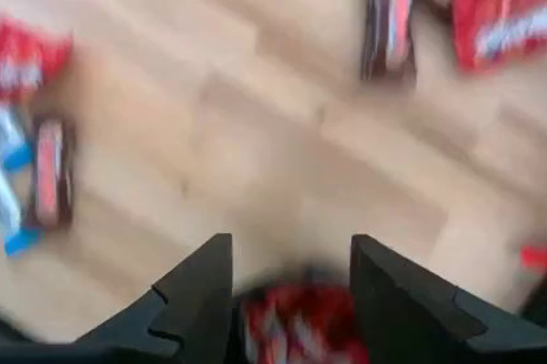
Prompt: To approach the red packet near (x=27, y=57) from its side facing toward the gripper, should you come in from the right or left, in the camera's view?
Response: right

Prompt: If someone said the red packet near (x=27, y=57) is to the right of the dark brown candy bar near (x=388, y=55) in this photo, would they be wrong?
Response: yes

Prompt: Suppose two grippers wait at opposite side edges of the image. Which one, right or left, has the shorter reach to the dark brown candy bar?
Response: right

